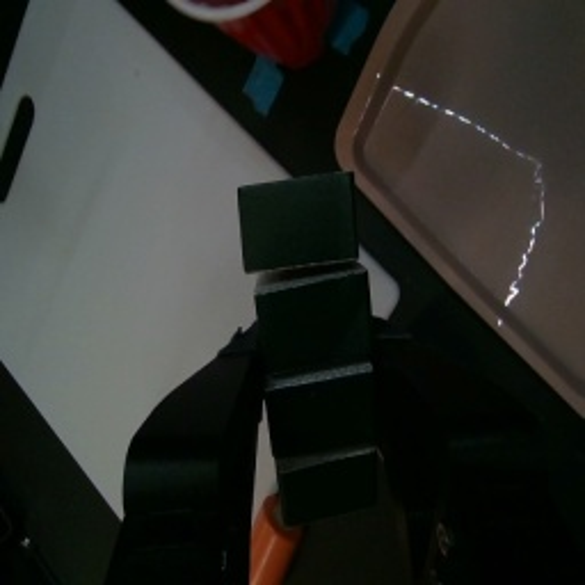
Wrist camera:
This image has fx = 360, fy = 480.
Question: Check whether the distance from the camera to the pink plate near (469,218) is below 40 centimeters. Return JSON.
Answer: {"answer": true}

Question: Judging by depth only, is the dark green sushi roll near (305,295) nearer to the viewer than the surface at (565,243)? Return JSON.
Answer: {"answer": true}

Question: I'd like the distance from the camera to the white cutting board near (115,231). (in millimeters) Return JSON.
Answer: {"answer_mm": 317}

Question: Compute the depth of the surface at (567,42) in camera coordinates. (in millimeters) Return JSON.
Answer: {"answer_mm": 213}

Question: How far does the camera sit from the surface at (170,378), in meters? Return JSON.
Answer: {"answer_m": 0.306}

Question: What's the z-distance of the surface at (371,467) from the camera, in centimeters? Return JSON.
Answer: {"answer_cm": 11.4}

